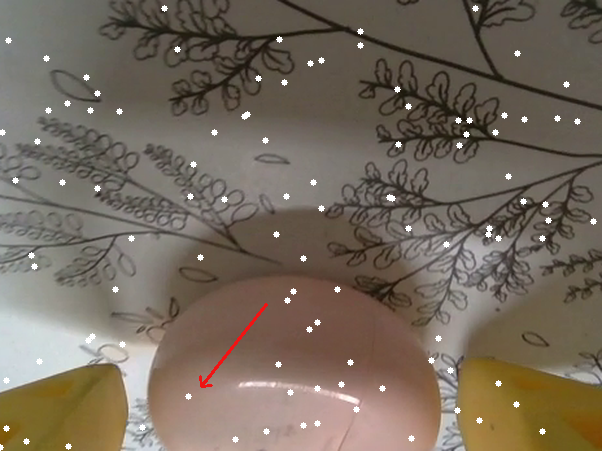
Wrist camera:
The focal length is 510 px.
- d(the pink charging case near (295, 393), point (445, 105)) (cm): 4.4
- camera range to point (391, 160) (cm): 7.2
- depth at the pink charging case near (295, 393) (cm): 7.2
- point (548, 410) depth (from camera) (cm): 7.3
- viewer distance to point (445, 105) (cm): 6.7
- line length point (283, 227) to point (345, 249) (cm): 1.1
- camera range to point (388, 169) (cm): 7.3
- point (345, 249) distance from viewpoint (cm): 8.3
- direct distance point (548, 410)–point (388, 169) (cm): 4.0
